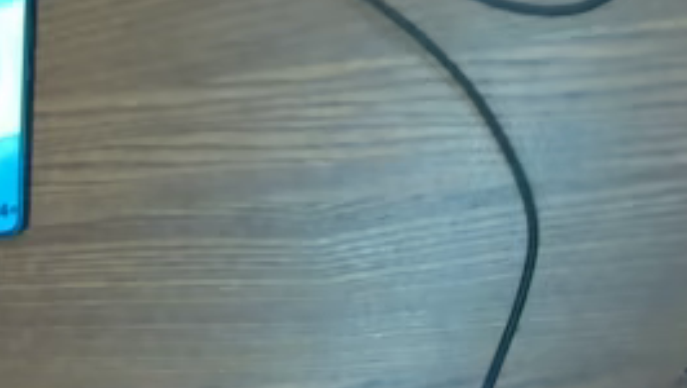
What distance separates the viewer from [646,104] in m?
0.416

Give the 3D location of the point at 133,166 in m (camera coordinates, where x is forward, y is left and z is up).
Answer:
(0.466, 0.118, 0.016)

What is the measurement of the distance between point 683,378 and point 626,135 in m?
0.114

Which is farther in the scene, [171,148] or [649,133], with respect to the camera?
[171,148]

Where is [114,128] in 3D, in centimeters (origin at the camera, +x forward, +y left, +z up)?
(47.0, 13.0, 3.8)

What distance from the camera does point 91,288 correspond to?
1.524ft

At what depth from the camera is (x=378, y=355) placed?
43.2 cm

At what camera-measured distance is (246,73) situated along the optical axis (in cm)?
45.8

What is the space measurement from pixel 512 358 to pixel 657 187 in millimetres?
107

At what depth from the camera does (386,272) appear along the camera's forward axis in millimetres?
434

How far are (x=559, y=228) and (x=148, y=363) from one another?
223mm

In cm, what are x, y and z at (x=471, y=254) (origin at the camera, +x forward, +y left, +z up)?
(42.7, -6.3, -2.9)

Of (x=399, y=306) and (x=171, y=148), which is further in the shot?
(x=171, y=148)

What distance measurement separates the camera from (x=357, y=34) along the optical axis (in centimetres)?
44.8

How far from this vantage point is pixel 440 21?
1.442 ft

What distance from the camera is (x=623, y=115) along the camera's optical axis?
41.8cm

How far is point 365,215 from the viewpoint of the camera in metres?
0.439

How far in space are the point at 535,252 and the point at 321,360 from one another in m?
0.120

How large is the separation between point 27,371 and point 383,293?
0.203 meters

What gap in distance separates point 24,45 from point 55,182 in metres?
0.084
